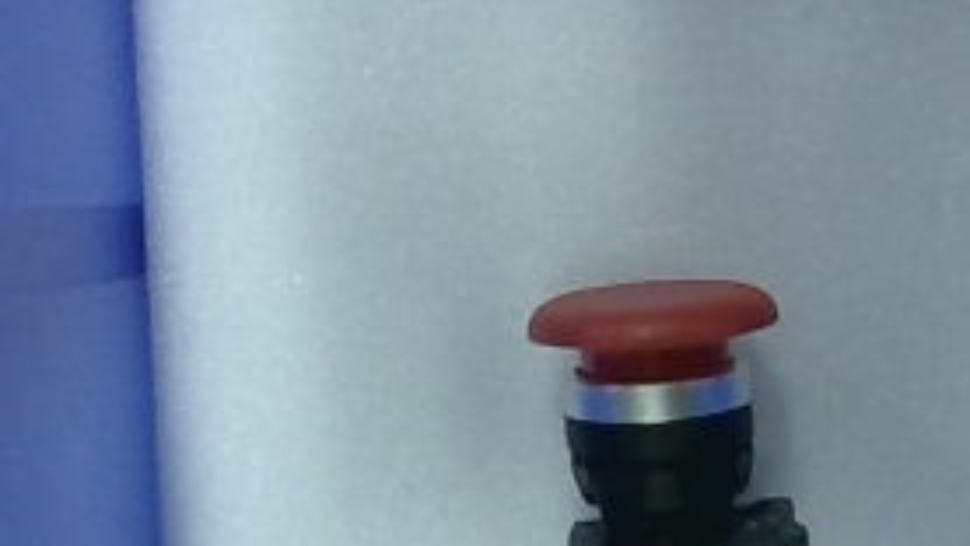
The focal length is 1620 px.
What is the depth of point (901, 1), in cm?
25.6
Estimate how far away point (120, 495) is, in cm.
25.1
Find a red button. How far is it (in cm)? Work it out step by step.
Position in the image: (642, 330)
Opposite edges: (530, 332), (744, 332)
Apparent size = 744 - 530 = 214 px
True size ≈ 3.3 cm
Depth = focal length × true size / apparent size = 1620 × 3.3 / 214 = 25.0 cm
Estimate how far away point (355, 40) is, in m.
0.256
